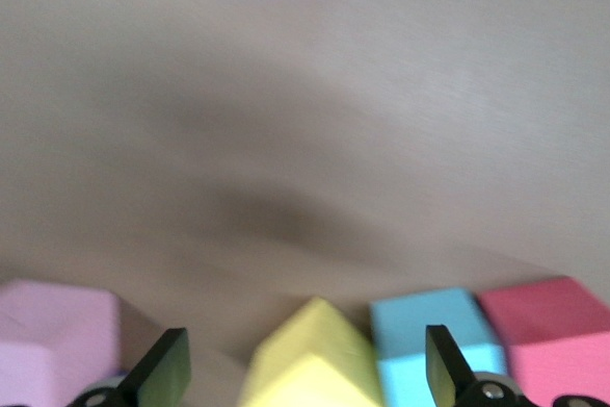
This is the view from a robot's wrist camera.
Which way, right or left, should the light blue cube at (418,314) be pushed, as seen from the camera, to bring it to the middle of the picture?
Left
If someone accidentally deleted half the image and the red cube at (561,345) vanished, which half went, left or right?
Right
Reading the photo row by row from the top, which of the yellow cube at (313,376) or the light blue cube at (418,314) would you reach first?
The light blue cube
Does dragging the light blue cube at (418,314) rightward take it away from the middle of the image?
Yes
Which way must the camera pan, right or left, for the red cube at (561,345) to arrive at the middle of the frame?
Right
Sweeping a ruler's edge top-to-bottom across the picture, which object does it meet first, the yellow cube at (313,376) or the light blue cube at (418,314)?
The light blue cube
